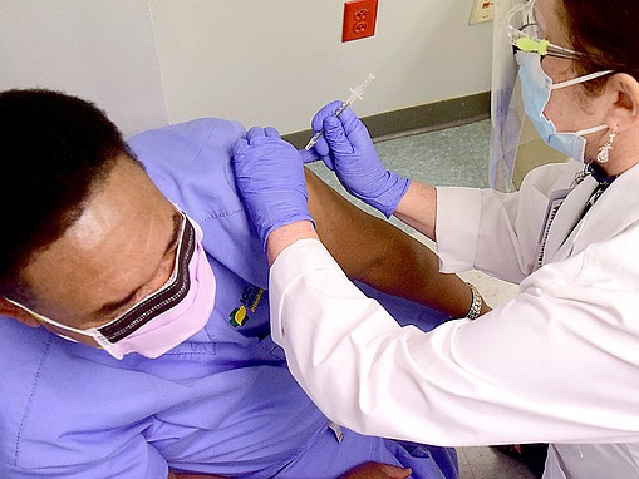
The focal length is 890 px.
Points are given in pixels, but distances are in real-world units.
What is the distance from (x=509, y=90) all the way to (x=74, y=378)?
756 millimetres

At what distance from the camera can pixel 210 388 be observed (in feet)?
4.12

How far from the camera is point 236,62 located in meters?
1.95

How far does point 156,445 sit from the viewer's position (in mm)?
1288

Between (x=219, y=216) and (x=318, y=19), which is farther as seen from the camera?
(x=318, y=19)

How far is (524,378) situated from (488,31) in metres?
1.30

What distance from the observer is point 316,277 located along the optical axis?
1121mm

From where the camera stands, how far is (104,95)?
145 cm

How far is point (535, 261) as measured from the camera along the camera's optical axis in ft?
4.72

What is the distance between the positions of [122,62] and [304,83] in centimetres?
72

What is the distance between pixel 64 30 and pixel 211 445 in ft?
2.14

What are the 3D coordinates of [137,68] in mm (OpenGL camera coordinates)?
(-287, 271, -1426)

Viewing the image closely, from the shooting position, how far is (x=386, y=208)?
58.7 inches

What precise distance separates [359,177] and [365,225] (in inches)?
3.1

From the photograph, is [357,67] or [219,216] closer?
[219,216]

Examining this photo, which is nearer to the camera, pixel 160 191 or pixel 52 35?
pixel 160 191

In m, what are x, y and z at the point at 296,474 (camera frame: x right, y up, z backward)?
(-0.04, -0.40, -1.51)

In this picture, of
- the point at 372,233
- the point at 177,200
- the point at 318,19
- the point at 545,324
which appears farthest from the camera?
the point at 318,19

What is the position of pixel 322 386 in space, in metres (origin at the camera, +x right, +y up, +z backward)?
(0.00, -0.18, -1.10)

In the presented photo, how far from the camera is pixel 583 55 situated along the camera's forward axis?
3.32 ft

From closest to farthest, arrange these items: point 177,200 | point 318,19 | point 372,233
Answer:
point 177,200 < point 372,233 < point 318,19

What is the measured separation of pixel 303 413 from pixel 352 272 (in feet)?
0.80

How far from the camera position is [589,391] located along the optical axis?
0.98 m
